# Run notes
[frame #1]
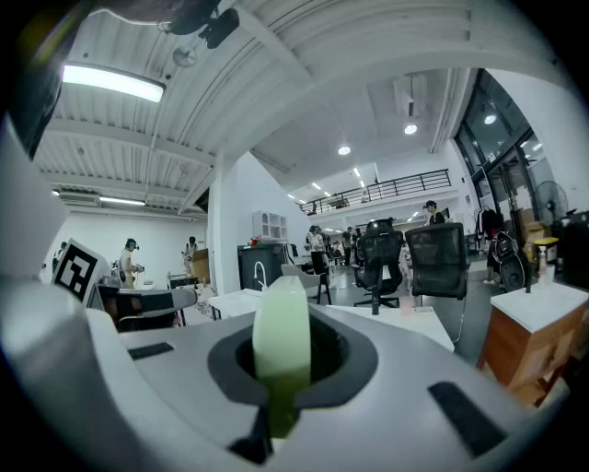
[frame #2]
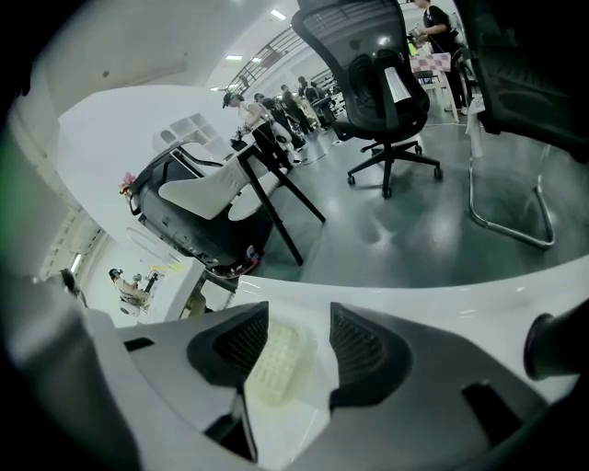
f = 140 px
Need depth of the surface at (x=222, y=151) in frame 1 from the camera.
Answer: 1.78 m.
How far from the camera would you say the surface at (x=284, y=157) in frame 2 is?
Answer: 2.14 m.
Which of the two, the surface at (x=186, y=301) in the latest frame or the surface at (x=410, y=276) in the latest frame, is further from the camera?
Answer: The surface at (x=410, y=276) in the latest frame.
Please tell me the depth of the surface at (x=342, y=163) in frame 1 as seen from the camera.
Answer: 6.15 m.
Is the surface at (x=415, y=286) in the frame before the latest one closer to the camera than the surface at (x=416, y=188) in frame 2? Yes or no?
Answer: No.
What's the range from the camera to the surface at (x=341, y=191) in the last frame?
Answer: 1.07 m.
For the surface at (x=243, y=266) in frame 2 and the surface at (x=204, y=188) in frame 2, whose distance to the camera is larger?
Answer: The surface at (x=243, y=266) in frame 2.
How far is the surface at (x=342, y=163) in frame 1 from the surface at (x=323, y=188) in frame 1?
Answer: 1.75 m.
